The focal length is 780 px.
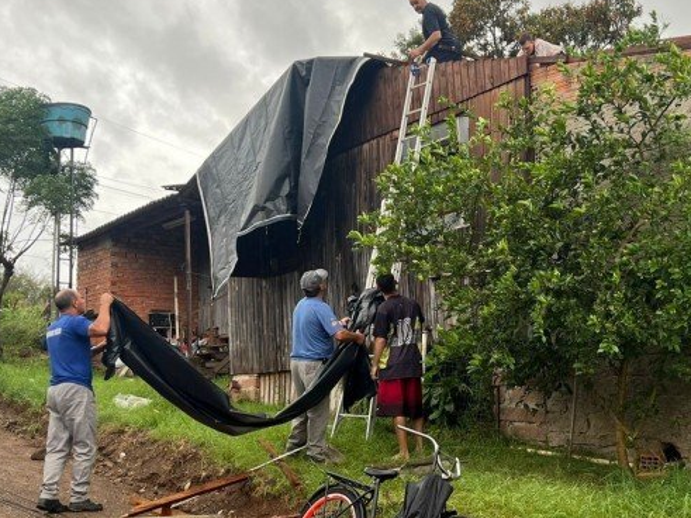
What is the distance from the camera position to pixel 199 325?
16.6 metres

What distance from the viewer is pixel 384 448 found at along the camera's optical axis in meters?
7.28

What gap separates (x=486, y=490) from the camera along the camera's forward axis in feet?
18.2

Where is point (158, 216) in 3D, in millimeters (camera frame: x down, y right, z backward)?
(-872, -3828, -15946)

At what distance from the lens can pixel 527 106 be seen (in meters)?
6.73

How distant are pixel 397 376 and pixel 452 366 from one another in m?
1.32

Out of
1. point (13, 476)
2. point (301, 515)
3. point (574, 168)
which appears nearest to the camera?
point (301, 515)

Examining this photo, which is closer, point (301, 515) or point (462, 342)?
point (301, 515)

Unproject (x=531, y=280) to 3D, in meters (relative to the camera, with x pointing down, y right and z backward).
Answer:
(0.17, 1.41, -5.87)

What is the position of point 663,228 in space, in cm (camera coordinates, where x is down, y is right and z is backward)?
(-23, 243, -592)

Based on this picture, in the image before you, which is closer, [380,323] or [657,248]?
[657,248]

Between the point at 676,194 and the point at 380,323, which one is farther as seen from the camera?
the point at 380,323

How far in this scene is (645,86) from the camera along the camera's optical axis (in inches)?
255

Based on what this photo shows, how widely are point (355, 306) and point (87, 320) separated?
2526 millimetres

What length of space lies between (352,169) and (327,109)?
891 mm

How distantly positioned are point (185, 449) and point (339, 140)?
4550mm

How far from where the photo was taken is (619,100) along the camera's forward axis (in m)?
6.41

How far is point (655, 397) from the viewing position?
20.8 ft

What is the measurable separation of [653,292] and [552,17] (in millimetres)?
13519

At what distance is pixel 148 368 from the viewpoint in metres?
6.29

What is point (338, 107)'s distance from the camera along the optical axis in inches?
381

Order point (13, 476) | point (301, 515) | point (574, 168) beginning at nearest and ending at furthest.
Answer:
point (301, 515) → point (574, 168) → point (13, 476)

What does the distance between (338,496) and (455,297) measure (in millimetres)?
2038
